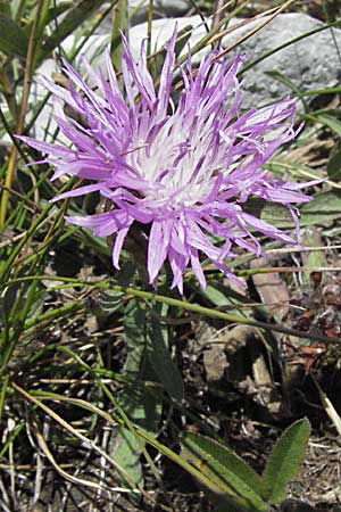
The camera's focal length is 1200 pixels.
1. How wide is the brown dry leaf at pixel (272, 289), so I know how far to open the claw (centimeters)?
0.6 centimeters
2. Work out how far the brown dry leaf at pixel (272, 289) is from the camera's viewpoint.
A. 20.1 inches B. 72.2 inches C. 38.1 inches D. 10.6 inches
D
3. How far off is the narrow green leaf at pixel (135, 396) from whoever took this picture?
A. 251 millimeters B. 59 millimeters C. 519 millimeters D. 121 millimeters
A
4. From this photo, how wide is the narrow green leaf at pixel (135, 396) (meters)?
0.009 meters
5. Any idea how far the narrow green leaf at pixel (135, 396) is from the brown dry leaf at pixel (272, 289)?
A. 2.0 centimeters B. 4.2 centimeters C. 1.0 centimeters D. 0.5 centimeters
B
